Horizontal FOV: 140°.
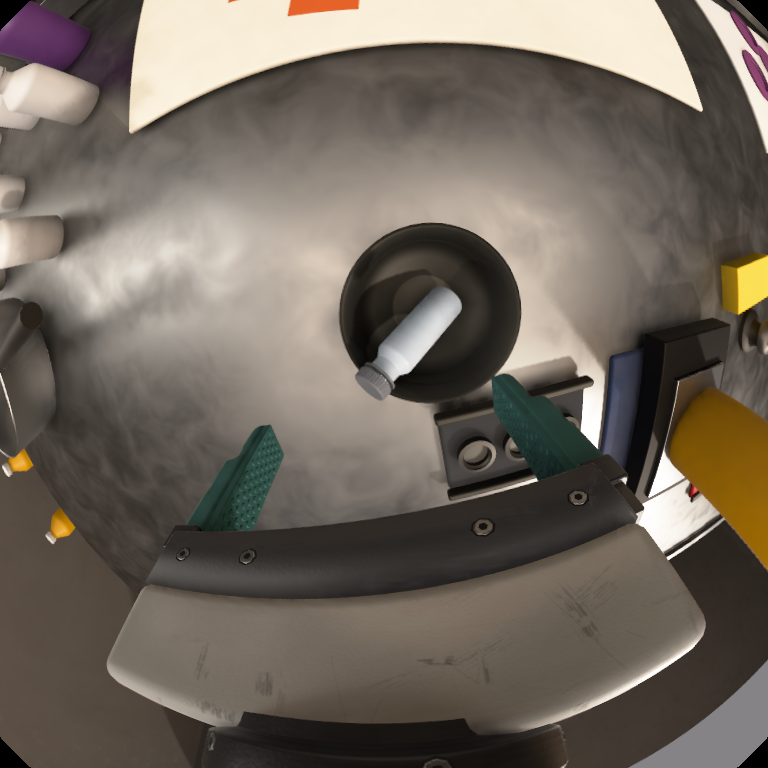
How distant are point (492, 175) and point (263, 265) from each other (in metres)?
0.20

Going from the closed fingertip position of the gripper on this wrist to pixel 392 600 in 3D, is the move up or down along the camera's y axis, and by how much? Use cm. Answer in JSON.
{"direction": "down", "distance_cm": 1.8}

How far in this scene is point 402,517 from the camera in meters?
0.06

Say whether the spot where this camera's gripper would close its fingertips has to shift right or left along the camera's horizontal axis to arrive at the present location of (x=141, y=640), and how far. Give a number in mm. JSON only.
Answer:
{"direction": "left", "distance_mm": 48}

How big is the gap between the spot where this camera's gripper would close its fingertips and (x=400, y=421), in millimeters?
130

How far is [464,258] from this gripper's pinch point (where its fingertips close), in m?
0.13

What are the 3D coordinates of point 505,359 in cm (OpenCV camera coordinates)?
(8.3, -1.7, 20.4)

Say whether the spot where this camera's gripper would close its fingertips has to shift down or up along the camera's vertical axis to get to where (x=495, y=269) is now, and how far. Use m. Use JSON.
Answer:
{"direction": "up", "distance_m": 0.093}

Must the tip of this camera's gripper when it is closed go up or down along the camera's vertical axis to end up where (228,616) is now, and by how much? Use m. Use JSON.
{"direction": "down", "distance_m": 0.026}

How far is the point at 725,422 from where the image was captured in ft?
0.55

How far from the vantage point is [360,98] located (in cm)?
17.2

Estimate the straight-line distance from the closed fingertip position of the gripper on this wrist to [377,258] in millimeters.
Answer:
108

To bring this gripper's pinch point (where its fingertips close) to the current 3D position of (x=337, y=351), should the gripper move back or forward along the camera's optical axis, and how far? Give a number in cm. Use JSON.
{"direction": "forward", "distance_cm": 10.2}

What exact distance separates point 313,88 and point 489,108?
0.14 meters

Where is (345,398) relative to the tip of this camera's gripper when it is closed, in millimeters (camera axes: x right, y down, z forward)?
(-32, -5, 118)

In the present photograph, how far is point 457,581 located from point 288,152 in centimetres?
27.0

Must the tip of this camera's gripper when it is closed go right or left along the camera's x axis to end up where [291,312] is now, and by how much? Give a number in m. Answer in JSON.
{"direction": "left", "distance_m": 0.073}

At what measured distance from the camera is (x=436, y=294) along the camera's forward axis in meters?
0.21

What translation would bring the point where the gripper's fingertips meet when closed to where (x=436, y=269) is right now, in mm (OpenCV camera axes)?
(40, -101, 67)

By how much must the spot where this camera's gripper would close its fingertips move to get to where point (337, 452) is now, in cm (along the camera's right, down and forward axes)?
(-4.3, 4.8, 14.0)
